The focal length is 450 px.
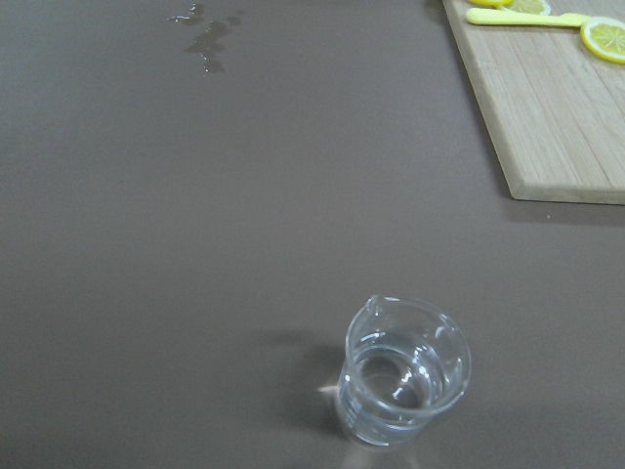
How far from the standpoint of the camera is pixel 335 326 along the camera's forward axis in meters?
0.25

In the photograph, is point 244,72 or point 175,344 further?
point 244,72

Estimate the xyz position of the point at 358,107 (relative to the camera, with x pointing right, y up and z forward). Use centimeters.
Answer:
(3.7, 10.3, 37.3)

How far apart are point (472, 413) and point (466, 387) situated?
0.01 m

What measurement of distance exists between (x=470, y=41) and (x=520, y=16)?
2.59 inches

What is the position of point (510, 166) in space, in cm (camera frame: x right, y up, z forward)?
(14.1, 4.8, 32.4)

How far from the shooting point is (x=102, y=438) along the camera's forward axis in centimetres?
20.9

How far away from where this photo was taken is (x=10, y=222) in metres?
0.28

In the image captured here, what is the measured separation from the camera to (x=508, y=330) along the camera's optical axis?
0.26 metres

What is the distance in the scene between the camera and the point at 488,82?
1.240 ft

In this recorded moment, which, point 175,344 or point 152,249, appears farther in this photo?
point 152,249

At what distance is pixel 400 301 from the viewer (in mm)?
263

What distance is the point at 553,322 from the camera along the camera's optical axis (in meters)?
0.26

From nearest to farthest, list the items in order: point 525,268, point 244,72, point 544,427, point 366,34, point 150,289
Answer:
point 544,427, point 150,289, point 525,268, point 244,72, point 366,34

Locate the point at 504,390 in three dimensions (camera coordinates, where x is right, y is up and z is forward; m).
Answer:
(0.100, -0.082, 0.235)

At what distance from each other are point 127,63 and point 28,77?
7.8 cm

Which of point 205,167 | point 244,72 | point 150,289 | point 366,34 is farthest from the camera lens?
point 366,34

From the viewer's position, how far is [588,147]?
0.33 meters

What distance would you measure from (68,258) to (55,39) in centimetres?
25.0

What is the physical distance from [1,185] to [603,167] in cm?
41.3

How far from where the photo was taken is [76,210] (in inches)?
11.34

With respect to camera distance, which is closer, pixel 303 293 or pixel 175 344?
pixel 175 344

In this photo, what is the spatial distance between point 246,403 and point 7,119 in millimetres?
282
